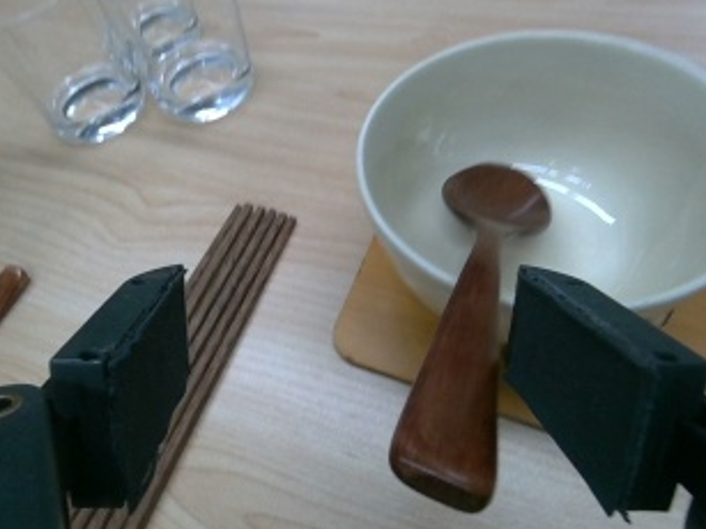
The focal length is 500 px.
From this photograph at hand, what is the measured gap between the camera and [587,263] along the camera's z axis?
210 millimetres

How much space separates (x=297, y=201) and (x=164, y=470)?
138 millimetres

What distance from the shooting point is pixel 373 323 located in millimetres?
210

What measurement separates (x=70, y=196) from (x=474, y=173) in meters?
0.224

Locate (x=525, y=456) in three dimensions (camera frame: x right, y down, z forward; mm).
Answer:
(60, 67, 181)

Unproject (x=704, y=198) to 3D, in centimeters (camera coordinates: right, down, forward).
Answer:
(11.3, -2.1, 17.2)

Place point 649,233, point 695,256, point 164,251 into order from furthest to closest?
point 164,251, point 649,233, point 695,256

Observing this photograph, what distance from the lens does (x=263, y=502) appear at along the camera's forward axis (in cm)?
18.0

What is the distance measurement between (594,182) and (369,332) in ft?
0.359

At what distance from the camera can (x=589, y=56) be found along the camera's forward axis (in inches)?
7.62

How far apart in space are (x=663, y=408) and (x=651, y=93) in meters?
0.157

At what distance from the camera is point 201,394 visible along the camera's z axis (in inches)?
7.90

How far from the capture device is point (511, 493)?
0.175 meters

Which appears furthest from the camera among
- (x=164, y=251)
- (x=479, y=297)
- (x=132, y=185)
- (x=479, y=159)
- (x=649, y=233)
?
(x=132, y=185)

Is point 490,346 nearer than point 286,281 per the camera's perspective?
Yes

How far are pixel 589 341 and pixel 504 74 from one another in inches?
6.11

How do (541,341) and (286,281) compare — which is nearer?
(541,341)

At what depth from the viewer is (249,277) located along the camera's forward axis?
22.9 centimetres

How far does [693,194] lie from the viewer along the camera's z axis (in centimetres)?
17.8

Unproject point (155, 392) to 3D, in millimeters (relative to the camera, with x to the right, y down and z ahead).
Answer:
(-32, 21, 78)

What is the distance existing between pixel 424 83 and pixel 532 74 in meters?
0.044

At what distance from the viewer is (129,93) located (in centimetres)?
29.8

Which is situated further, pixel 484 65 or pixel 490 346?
pixel 484 65
